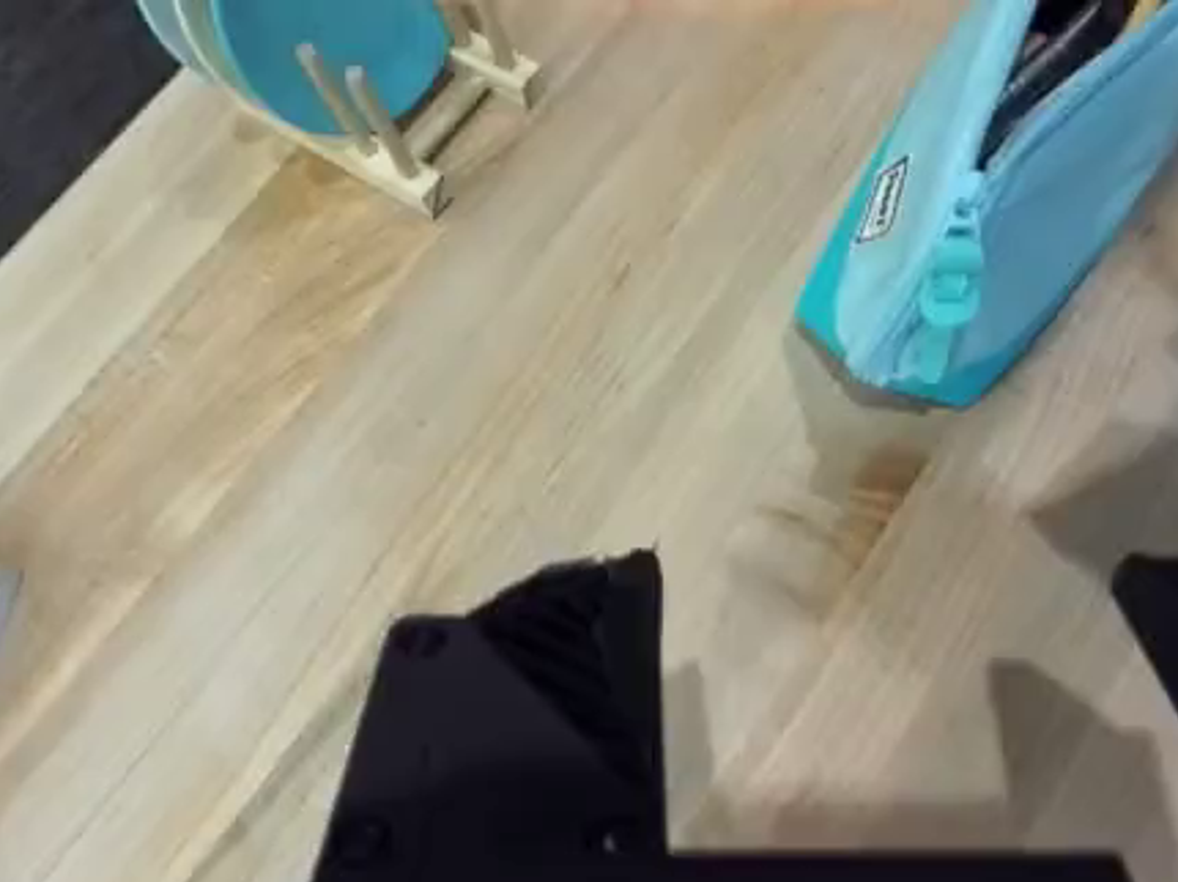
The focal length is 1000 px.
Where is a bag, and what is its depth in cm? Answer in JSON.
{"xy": [968, 245], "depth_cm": 29.8}
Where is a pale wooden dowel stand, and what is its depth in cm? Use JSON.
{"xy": [384, 152], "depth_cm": 42.6}
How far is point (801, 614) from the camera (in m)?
0.355
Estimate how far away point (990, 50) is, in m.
0.305
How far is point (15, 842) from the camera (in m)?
0.367
